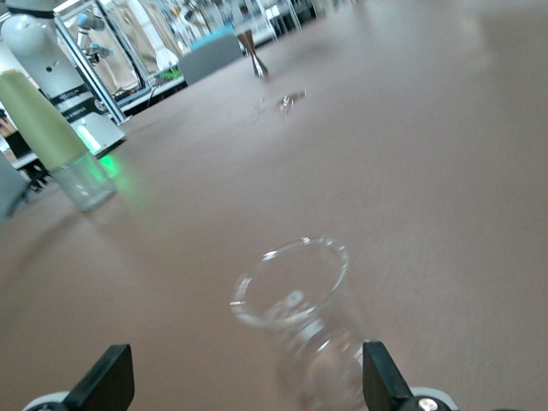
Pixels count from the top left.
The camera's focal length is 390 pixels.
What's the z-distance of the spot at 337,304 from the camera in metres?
0.221 m.
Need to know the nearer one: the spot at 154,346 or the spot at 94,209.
The spot at 154,346.
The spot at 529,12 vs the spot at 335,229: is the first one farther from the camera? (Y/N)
Y.
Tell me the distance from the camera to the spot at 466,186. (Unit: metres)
0.256 m.
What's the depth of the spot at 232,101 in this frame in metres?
0.920 m.
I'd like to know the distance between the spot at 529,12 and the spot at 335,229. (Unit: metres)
0.434 m.
